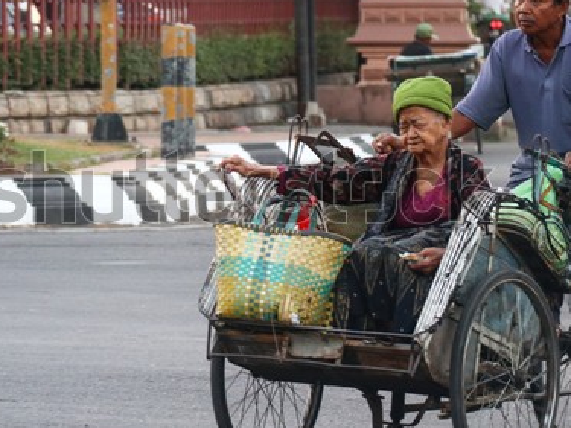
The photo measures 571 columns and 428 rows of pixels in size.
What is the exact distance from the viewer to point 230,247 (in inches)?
254

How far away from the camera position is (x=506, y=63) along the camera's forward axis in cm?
758

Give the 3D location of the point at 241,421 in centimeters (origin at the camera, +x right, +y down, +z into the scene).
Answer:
(-15, 70, 703)

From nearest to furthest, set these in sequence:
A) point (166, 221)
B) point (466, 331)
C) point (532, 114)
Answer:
1. point (466, 331)
2. point (532, 114)
3. point (166, 221)

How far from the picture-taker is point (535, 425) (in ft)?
25.0

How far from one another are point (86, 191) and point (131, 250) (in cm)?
208

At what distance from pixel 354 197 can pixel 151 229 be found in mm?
7753

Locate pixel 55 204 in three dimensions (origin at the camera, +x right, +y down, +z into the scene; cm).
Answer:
(-165, -7, 1491)

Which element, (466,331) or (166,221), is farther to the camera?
(166,221)

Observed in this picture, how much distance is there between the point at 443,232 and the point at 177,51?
1192 cm

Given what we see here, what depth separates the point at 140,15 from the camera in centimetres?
2340

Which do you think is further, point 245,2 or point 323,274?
point 245,2

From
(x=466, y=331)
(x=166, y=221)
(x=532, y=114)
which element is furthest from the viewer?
(x=166, y=221)

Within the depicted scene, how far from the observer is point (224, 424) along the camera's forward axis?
6689 millimetres

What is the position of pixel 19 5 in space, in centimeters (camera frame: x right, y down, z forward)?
(-278, -218, 2170)

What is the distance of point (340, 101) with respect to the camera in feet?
87.2

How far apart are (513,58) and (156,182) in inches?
340

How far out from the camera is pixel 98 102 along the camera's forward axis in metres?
22.1

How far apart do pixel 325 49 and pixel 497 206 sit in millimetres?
21814

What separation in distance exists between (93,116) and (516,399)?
51.5 ft

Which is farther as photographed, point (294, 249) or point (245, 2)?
point (245, 2)

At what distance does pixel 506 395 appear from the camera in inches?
264

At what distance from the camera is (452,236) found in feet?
21.2
